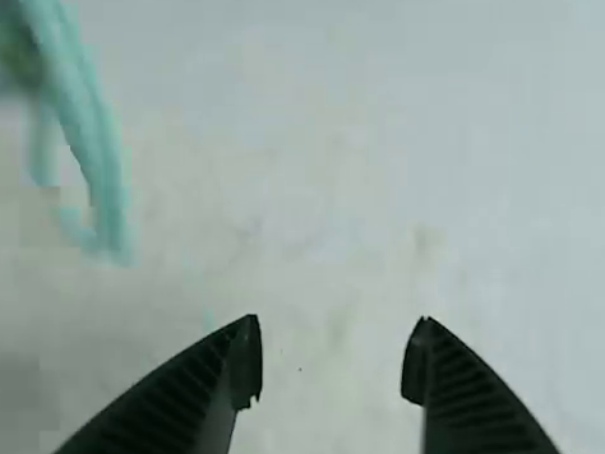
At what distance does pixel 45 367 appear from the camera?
0.771ft

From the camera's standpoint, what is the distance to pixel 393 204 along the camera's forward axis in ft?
0.95

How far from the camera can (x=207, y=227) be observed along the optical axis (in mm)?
274

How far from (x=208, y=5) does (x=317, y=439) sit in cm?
25.3

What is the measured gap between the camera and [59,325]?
245mm

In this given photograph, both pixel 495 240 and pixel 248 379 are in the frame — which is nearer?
pixel 248 379

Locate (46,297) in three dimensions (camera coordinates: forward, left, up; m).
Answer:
(0.250, 0.112, -0.031)

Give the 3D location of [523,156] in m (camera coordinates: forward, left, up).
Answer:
(0.313, -0.119, 0.038)

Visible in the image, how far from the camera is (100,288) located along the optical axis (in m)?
0.25

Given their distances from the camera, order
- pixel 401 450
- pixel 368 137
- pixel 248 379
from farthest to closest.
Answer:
pixel 368 137, pixel 401 450, pixel 248 379

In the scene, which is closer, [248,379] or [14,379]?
[248,379]

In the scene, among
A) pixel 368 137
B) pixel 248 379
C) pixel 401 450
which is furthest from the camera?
pixel 368 137

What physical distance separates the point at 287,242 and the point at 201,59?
124 millimetres

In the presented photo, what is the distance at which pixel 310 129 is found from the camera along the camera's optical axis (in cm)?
30.8

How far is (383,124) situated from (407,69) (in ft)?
0.14

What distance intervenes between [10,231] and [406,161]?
0.20 m

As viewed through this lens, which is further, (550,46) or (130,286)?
(550,46)

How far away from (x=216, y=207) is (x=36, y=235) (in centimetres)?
8.3

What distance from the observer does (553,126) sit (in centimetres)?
32.5

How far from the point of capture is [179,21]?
0.34 metres

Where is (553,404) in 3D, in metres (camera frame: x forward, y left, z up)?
(0.244, -0.107, -0.076)

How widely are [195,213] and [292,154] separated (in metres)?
0.06

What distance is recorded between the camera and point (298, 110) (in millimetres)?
314
